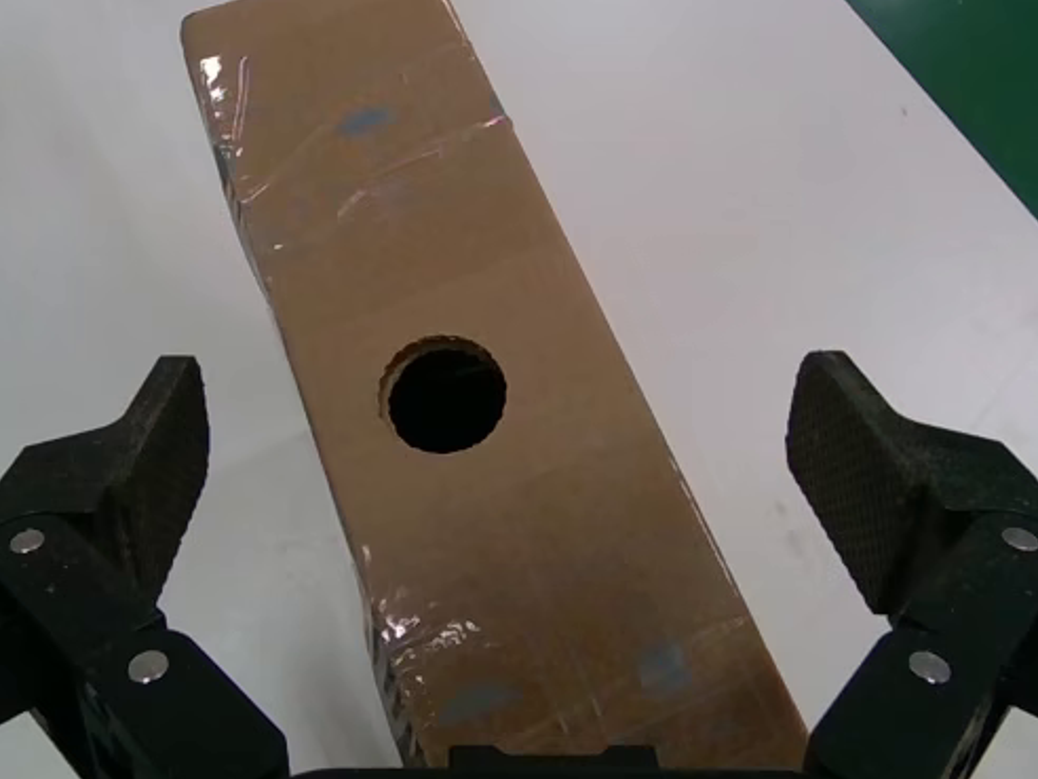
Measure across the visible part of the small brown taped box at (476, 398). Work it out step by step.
True span ~ 4.9 cm
Edge pixels: (326, 471), (611, 333)
Span in pixels = sqrt((611 - 326)**2 + (471 - 333)**2) = 317 px
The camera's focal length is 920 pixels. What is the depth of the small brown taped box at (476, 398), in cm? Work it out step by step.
Depth = focal length * true span / span in pixels = 920 * 4.9 / 317 = 14.2 cm
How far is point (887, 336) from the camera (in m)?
0.364
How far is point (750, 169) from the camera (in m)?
0.397
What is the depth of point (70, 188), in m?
0.397
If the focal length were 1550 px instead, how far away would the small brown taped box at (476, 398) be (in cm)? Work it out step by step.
Depth = focal length * true span / span in pixels = 1550 * 4.9 / 317 = 24.0 cm
